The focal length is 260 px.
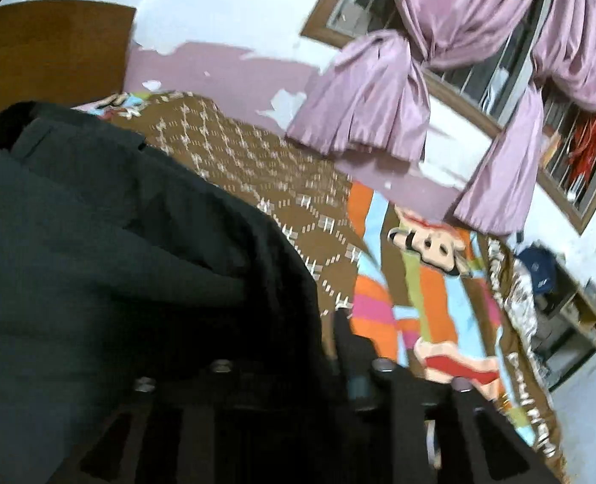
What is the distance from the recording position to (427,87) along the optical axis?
73.2cm

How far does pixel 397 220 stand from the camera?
2.444 ft

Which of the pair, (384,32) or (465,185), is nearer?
(384,32)

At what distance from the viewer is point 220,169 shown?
510 millimetres

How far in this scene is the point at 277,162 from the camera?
704 mm

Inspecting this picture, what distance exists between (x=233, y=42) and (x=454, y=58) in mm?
841

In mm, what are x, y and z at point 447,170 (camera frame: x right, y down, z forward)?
(571, -276, 857)

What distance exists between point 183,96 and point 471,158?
106.1 cm

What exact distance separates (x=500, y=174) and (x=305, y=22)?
0.919m

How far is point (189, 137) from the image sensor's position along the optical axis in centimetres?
58.8

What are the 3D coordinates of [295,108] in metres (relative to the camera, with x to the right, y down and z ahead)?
(-0.011, -0.498, 0.885)

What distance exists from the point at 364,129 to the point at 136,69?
1.091 metres

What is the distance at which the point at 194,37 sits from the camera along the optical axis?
771 millimetres

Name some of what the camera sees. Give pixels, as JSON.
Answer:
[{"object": "black garment", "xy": [117, 273]}]

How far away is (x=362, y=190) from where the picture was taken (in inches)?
29.01

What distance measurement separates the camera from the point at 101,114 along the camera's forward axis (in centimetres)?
57.0

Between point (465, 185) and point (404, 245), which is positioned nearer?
point (404, 245)

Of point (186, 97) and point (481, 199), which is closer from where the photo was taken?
point (186, 97)
